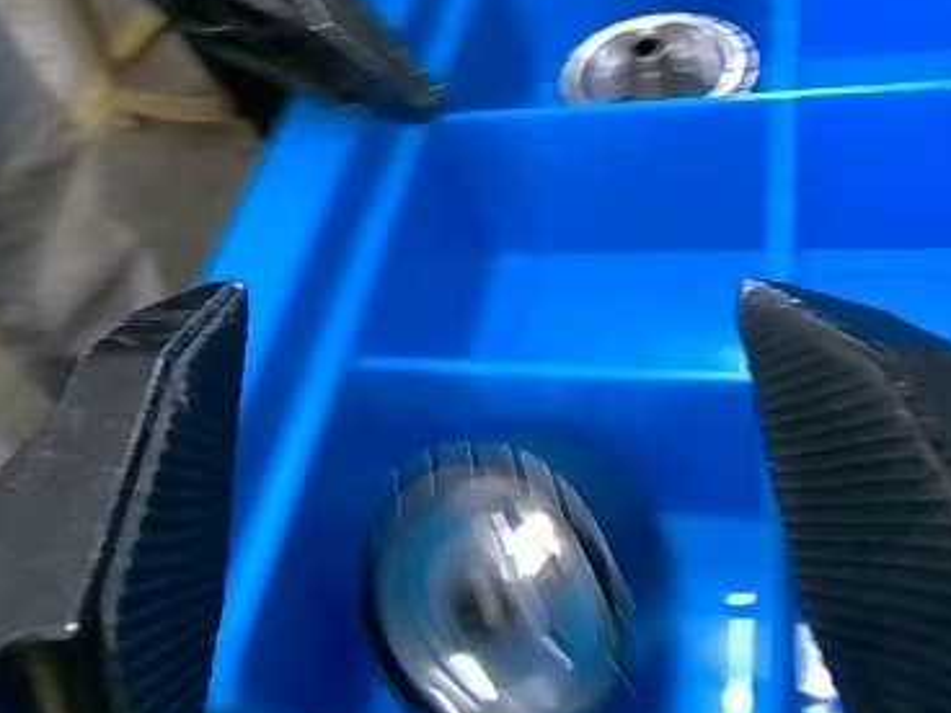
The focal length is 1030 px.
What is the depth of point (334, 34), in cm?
13.1
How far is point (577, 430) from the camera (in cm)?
13.2
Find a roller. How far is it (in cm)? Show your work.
Position in the image: (497, 590)
Edges: (370, 599), (629, 599)
Size in the image = 629 - 370 = 259 px
Actual size: about 2.9 cm
Distance = focal length * actual size / size in the image = 1030 * 2.9 / 259 = 11.5 cm
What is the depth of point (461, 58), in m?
0.184
